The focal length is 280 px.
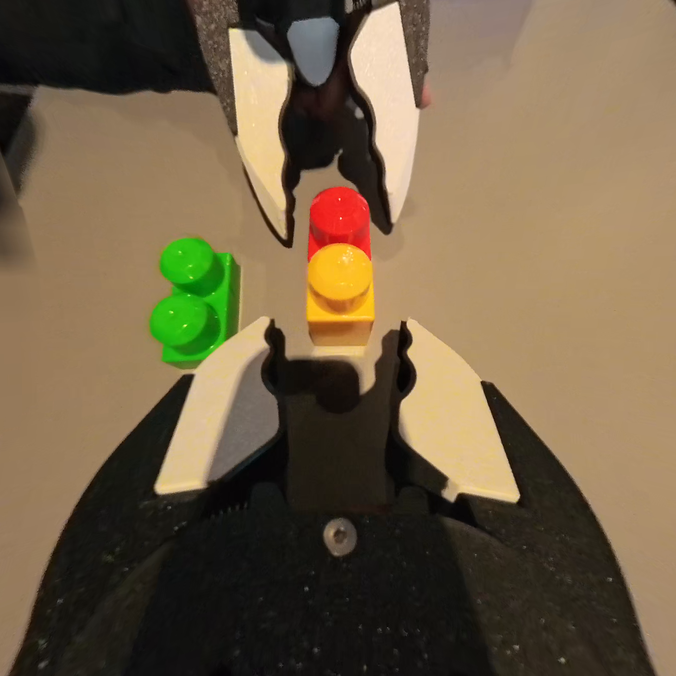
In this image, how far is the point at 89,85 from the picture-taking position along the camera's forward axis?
0.243 meters

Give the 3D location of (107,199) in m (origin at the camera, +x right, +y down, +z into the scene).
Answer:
(-0.163, -0.098, 0.201)

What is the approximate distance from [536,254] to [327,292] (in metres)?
0.152

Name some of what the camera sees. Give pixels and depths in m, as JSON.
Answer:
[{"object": "yellow block", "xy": [340, 296], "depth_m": 0.113}, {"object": "red block", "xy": [339, 219], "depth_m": 0.124}, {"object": "dark sleeve", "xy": [91, 47], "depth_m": 0.223}]

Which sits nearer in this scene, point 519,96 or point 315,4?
point 315,4

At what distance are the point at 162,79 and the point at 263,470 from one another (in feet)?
1.099

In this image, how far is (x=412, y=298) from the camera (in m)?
0.173

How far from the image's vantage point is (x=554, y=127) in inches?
8.62

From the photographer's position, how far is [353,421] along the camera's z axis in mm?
150

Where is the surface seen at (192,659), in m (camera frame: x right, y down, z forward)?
(-0.019, 0.042, 0.037)

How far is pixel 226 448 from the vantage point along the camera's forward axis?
6.7cm

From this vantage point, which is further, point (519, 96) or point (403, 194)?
point (519, 96)

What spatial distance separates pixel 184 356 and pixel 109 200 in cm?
14.9

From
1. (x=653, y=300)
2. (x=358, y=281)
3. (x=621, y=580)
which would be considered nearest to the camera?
(x=621, y=580)

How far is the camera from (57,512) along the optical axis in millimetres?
136

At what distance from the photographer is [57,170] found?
8.31 inches

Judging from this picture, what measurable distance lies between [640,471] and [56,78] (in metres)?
0.493

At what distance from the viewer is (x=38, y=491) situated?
0.140 meters
